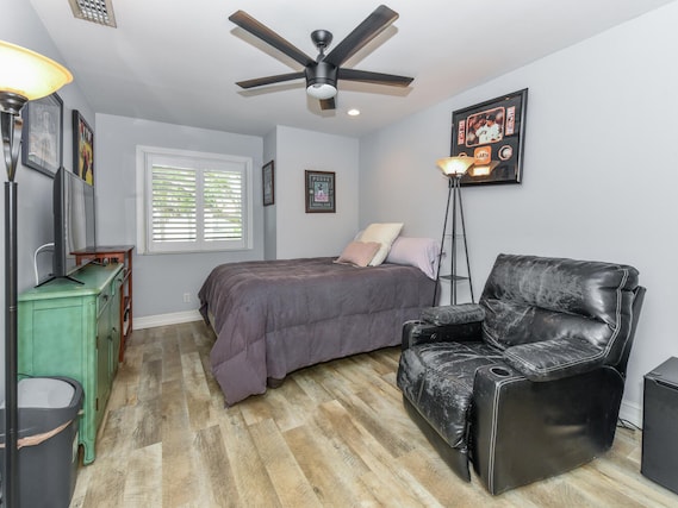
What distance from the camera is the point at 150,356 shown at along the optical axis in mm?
3004

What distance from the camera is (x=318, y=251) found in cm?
450

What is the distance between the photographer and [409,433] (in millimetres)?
1928

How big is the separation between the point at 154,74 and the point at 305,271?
7.02ft

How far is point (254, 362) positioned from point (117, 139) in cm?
326

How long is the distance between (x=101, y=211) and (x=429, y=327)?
383 centimetres

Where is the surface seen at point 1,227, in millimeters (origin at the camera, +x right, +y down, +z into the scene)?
(-1582, -123, 1457)

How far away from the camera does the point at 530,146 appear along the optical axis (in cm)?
257

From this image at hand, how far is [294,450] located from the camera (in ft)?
5.81

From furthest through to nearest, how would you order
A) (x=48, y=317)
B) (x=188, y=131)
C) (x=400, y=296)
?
(x=188, y=131) → (x=400, y=296) → (x=48, y=317)

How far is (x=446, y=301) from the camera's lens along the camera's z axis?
3390 mm

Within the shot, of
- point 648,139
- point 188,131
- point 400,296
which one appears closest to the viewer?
point 648,139

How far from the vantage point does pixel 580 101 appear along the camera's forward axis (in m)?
2.26

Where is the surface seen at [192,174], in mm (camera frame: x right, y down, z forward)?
(-1912, -1041, 4091)

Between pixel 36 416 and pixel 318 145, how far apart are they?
13.0 ft

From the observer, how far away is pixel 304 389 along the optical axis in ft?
7.99

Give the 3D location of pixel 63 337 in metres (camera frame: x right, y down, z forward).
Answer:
(-1.36, 0.41, 1.54)

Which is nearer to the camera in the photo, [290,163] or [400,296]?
[400,296]

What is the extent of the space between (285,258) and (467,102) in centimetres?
272

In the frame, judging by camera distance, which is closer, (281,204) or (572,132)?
(572,132)

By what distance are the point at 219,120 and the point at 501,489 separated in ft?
13.8

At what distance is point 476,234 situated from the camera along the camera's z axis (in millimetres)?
3073
